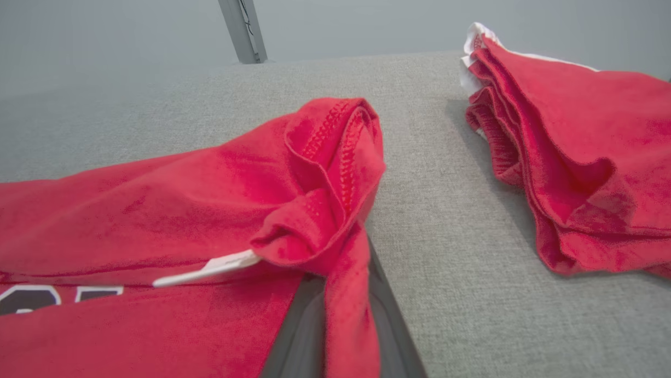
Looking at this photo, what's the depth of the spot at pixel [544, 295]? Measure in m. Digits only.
0.116
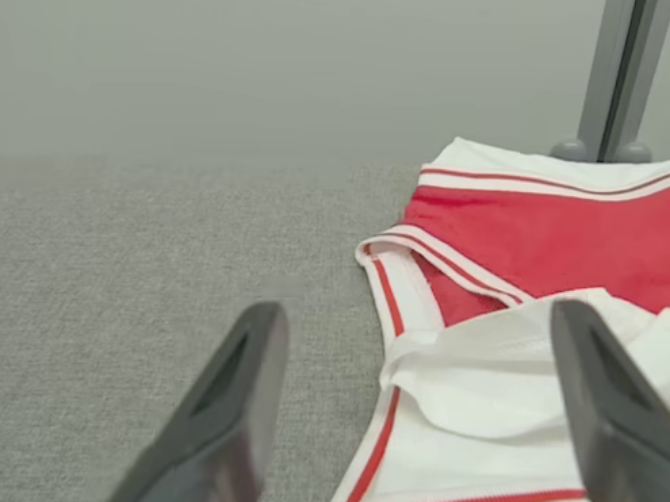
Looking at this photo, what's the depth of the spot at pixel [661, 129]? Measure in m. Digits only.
0.701
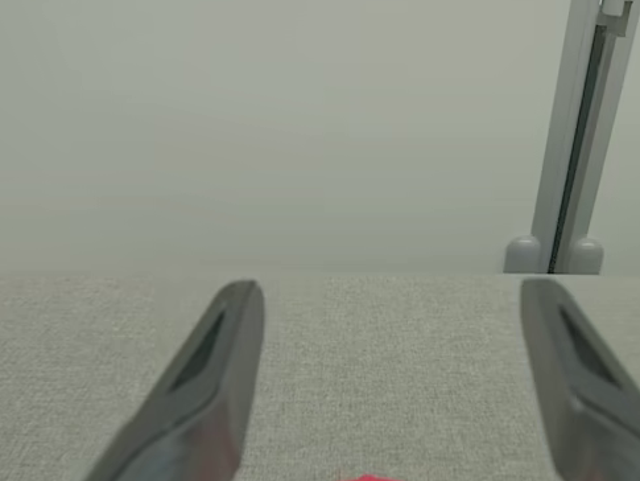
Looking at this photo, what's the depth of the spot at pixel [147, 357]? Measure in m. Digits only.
0.336
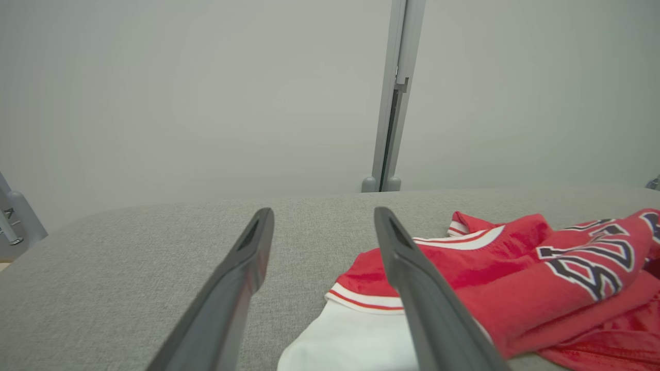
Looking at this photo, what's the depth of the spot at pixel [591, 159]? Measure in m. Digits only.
0.781
